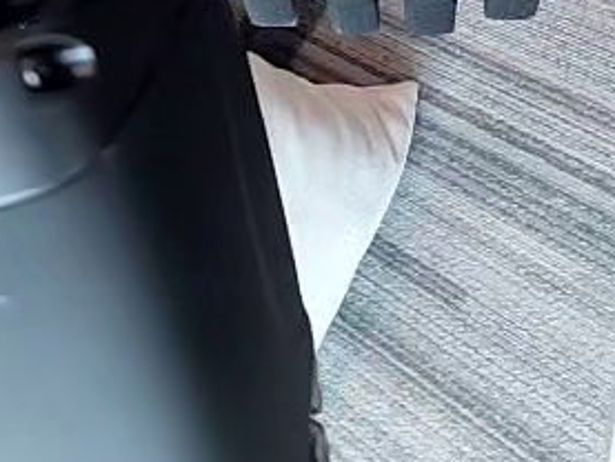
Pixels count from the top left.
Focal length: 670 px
Determine whether pixel (551, 454) is positioned at a distance of less than 10 in from the camera.
Answer: Nope
In this picture, how far from the camera is pixel (391, 458)?
Answer: 25.5 in
Can you measure pixel (391, 458) to pixel (369, 298)?
Answer: 5.6 in
What distance separates pixel (316, 34) from the camera?
Answer: 27.0 in
depth from camera for pixel (482, 403)
Answer: 24.0 in
Estimate the camera's range to pixel (369, 298).
Answer: 25.9 in
Distance between pixel (411, 94) and pixel (316, 34) please
Answer: 5.2 in
depth from camera for pixel (216, 221)
Answer: 2.7 in
